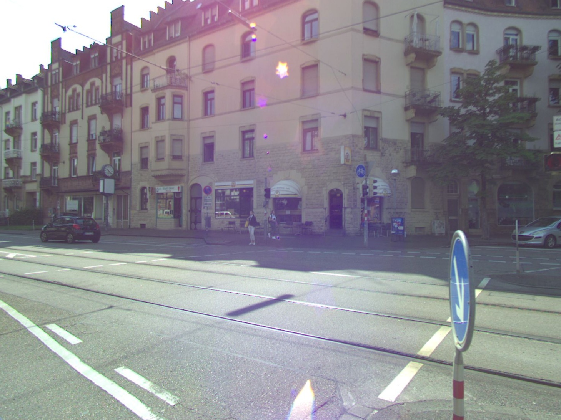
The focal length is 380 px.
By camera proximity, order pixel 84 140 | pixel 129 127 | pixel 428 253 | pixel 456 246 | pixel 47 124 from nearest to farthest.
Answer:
pixel 428 253, pixel 456 246, pixel 129 127, pixel 84 140, pixel 47 124

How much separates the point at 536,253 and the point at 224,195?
21.7 metres

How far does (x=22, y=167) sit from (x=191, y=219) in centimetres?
2888

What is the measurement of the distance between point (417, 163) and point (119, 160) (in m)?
28.0

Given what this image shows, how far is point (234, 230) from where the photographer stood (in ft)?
88.9

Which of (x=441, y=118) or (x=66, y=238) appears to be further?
(x=441, y=118)

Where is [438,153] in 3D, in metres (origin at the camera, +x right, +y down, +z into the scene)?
(10.32, -3.58, 25.22)

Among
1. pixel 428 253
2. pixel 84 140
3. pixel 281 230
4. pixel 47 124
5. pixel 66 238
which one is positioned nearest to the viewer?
pixel 428 253

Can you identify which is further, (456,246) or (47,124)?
(47,124)

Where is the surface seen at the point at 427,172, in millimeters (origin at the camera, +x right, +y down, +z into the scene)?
(9441, -2369, 24848)

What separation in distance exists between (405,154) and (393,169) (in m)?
1.27

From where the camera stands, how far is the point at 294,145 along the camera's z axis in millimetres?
24607

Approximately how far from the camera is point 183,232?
28411 millimetres

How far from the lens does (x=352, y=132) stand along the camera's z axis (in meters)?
22.5

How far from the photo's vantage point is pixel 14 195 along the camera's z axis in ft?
147

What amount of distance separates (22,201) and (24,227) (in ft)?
37.3

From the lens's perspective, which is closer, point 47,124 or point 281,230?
point 281,230

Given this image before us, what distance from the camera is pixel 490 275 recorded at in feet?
29.1

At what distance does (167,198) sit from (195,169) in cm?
914

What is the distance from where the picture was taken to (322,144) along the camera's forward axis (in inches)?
922

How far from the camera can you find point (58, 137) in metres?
41.1

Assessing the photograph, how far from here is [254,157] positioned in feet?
86.6

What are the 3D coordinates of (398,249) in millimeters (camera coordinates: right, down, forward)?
(5051, 1636, 16678)
